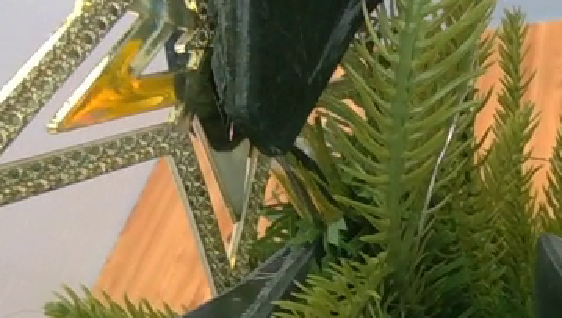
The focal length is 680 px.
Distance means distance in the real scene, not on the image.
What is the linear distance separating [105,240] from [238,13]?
2.454ft

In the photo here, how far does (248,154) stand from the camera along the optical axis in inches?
4.40

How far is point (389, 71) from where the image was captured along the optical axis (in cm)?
11.5

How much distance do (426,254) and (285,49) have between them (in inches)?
2.46

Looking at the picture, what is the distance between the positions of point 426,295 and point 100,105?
86 millimetres

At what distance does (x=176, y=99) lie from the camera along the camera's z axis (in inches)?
3.98

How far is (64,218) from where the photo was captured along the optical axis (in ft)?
2.542

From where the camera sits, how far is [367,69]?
12.1cm

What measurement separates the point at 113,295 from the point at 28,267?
86 millimetres

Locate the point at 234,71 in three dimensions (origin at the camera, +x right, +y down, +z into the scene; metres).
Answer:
(-0.006, -0.012, 0.100)

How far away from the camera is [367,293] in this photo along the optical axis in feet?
0.417

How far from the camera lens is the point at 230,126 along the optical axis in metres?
0.109

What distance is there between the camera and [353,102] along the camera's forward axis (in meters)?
0.126

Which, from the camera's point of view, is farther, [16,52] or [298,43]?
[16,52]

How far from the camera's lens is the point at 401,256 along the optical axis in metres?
0.135

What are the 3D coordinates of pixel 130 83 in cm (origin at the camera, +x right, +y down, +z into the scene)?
(-1.9, -1.0, 9.4)

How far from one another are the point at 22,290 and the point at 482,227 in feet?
2.143

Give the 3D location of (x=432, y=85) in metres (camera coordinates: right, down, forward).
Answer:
(0.027, -0.013, 0.118)

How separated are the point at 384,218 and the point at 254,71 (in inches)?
1.72
